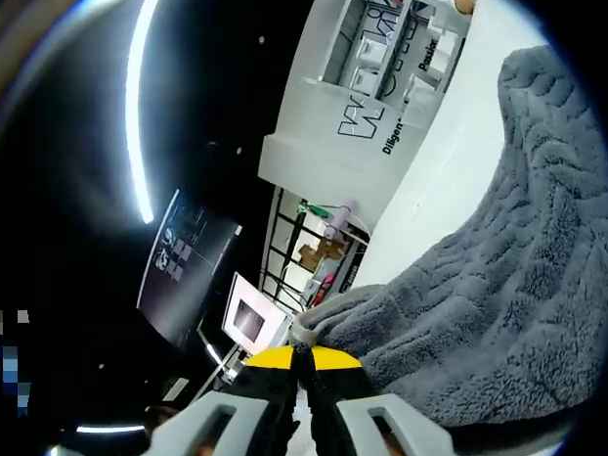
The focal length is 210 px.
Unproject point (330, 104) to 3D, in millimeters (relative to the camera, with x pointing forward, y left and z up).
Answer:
(2258, -337, 1575)

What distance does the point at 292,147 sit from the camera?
108.17 inches

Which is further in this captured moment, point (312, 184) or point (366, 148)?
point (312, 184)

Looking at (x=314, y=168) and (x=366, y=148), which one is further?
(x=314, y=168)

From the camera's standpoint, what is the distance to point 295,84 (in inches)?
90.76

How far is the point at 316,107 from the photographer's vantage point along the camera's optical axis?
2347 millimetres

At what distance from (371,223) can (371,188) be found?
0.499 m

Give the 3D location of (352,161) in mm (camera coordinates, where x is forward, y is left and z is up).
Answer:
(2502, -616, 853)

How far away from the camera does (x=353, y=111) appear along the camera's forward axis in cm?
218.2

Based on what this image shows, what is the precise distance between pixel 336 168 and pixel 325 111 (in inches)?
31.28

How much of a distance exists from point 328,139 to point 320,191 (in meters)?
0.762

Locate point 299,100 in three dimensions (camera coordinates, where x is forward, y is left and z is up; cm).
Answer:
(239.0, 5.6, 172.3)

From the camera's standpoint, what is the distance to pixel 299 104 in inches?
95.16

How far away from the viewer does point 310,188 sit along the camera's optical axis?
2.965m

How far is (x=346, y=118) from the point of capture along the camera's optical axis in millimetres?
2266

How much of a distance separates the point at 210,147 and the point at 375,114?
78.38 inches

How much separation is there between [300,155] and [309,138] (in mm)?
279

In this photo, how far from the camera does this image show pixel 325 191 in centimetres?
288.2

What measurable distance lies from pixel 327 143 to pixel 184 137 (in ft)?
5.760

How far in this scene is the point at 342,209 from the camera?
286.6cm
